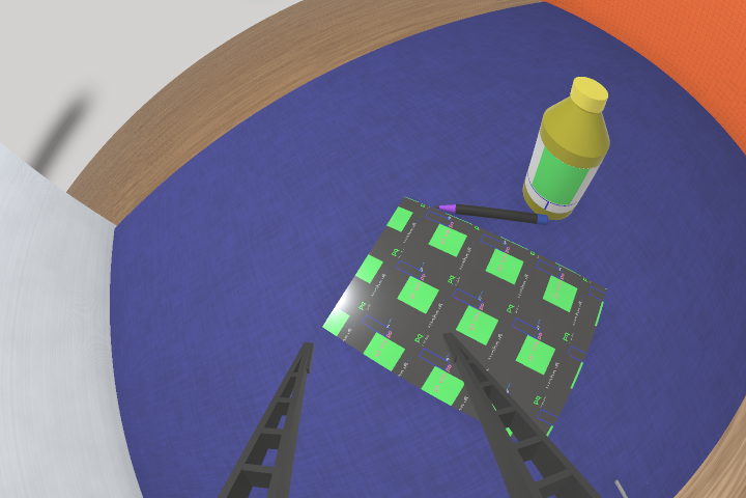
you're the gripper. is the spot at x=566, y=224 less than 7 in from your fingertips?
no
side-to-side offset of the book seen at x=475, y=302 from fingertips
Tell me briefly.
Just about 3.7 in to the right.
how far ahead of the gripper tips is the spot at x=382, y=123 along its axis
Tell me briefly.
About 11.0 in.
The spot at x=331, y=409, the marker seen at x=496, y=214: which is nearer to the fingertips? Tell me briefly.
The spot at x=331, y=409 sits closer.
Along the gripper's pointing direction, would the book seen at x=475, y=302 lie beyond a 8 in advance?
no
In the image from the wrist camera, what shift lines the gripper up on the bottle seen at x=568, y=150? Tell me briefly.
Approximately 6.1 in to the right and 4.7 in up.
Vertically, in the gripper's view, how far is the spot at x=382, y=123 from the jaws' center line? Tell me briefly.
The spot at x=382, y=123 is 6.1 in up.
